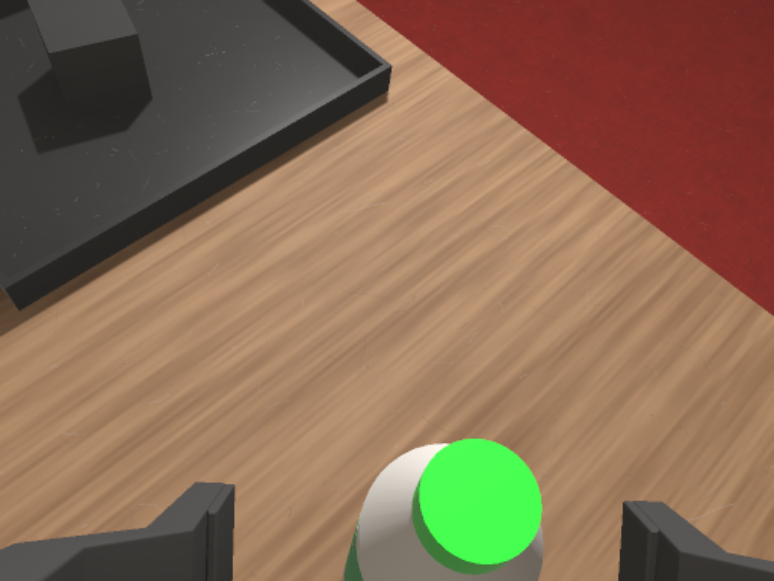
**I need to center on the tray at (165, 136). Shift left or right?**
Left

**What's the image-vertical offset of the tray at (165, 136) from the gripper's line in the wrist camera (mm)?**
Up: 119 mm

**Does the surface at (637, 466) lie closer than 290 mm to the tips of the claw?**
Yes

